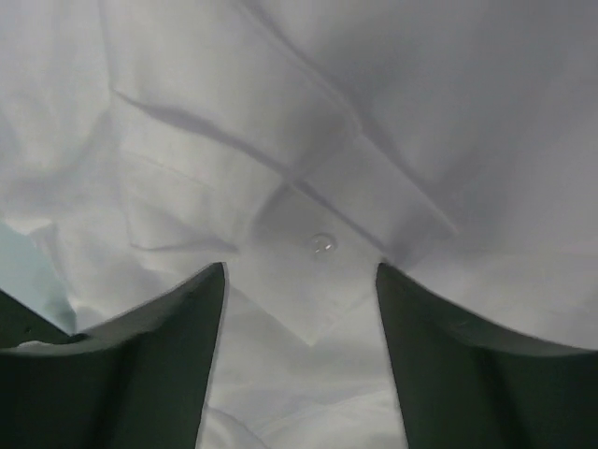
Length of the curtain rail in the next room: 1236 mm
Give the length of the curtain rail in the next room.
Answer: 1236 mm
Straight-line distance, the surface at [576, 137] to the point located at [322, 245] (centimetres)? Answer in JSON.
Answer: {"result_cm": 10.1}
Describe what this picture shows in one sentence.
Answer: Two dark gripper fingers reach in from the bottom of the view over a wrinkled, pale white fabric with seams and a small round button-like spot.
Please tell me the depth of the surface at [358, 135] as seen from the camera. In centimetres, please. Answer in JSON.
Answer: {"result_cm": 13.2}
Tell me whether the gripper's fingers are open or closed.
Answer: The fingers are open, with a gap between them.
If I'm looking through this camera, how far away is the point located at [322, 245] (centimetres)? Answer in JSON.
Answer: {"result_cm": 16.7}
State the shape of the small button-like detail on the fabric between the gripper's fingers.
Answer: It is round.
